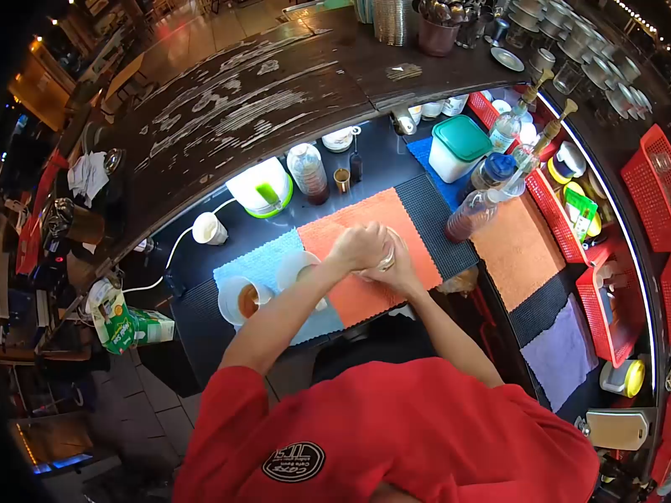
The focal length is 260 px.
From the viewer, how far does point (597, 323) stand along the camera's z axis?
47.3 centimetres

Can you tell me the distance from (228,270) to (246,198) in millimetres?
204

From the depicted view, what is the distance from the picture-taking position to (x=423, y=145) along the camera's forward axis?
2.334ft

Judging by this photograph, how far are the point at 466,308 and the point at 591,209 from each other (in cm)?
94.2

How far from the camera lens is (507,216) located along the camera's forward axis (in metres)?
0.647

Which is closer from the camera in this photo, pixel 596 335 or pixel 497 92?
pixel 596 335

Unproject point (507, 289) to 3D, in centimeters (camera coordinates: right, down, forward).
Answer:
(48.0, 10.9, 60.3)

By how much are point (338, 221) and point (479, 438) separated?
23.36 inches

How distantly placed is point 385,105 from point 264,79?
26.4cm

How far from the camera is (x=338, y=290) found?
63.7 centimetres

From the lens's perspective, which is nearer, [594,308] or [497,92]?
[594,308]

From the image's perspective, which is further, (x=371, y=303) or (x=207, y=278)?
(x=207, y=278)

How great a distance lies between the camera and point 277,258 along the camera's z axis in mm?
659

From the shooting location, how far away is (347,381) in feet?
1.148

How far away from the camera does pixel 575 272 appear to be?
0.574m

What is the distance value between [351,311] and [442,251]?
0.287 metres

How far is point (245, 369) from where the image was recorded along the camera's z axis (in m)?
0.285

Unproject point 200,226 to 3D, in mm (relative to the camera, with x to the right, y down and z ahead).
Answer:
(-389, -70, 664)

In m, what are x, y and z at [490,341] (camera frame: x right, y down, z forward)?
(0.799, 0.475, 1.107)

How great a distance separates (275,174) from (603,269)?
1.085 meters

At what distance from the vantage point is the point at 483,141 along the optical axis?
1.746 ft
